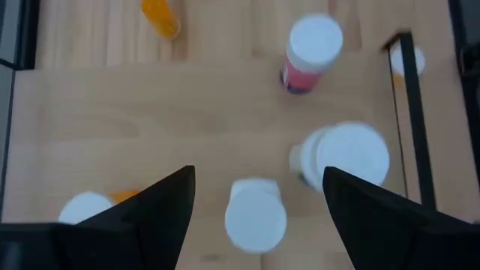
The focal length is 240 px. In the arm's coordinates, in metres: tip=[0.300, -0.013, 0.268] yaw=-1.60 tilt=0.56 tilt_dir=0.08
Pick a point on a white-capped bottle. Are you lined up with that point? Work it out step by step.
White-capped bottle: at (256, 217)
Going straight down, the gripper lands at: (262, 182)
Gap right in the picture ≈ -0.004 m
Gap up in the picture ≈ -0.022 m
Picture right, in the arm's axes = (cos(yaw), sin(yaw)) = (cos(-1.60), sin(-1.60)) = (-0.029, -1.000)
Picture up, in the arm's axes = (-sin(yaw), cos(yaw)) = (1.000, -0.029)
Move = gap right × picture right + gap up × picture up = -0.004 × (-0.029, -1.000) + (-0.022) × (1.000, -0.029) = (-0.022, 0.005) m
Target = tip + move = (0.300, -0.013) + (-0.022, 0.005) = (0.278, -0.008) m
Length of the move = √((-0.022)² + 0.005²) = 0.023 m
Lined up (within 0.02 m)? 0.023 ≥ 0.02, so no
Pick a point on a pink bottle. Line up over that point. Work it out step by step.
Pink bottle: at (311, 49)
Going straight down, the gripper lands at: (262, 182)
Gap right in the picture ≈ 0.037 m
Gap up in the picture ≈ 0.095 m
Picture right, in the arm's axes = (cos(yaw), sin(yaw)) = (cos(-1.60), sin(-1.60)) = (-0.029, -1.000)
Picture up, in the arm's axes = (-sin(yaw), cos(yaw)) = (1.000, -0.029)
Move = gap right × picture right + gap up × picture up = 0.037 × (-0.029, -1.000) + 0.095 × (1.000, -0.029) = (0.094, -0.040) m
Target = tip + move = (0.300, -0.013) + (0.094, -0.040) = (0.394, -0.053) m
Length of the move = √(0.094² + (-0.040)²) = 0.102 m
Lined up to begin with (within 0.02 m)? 0.102 ≥ 0.02, so no
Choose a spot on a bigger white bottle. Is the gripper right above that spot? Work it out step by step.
Bigger white bottle: at (341, 154)
Going straight down, the gripper lands at: (262, 182)
Gap right in the picture ≈ 0.048 m
Gap up in the picture ≈ 0.016 m
Picture right, in the arm's axes = (cos(yaw), sin(yaw)) = (cos(-1.60), sin(-1.60)) = (-0.029, -1.000)
Picture up, in the arm's axes = (-sin(yaw), cos(yaw)) = (1.000, -0.029)
Move = gap right × picture right + gap up × picture up = 0.048 × (-0.029, -1.000) + 0.016 × (1.000, -0.029) = (0.015, -0.048) m
Target = tip + move = (0.300, -0.013) + (0.015, -0.048) = (0.315, -0.061) m
Length of the move = √(0.015² + (-0.048)²) = 0.050 m
Lined up (within 0.02 m)? 0.050 ≥ 0.02, so no
